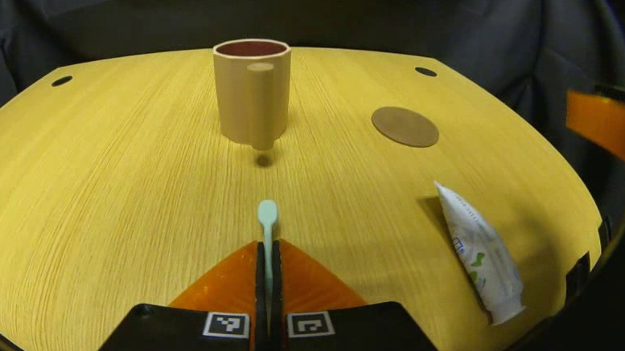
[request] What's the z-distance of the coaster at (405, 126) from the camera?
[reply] 29.5 centimetres
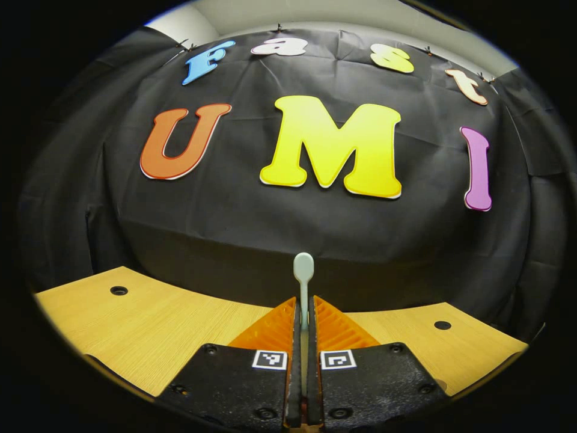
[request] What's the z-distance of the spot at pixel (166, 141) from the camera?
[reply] 43.7 centimetres
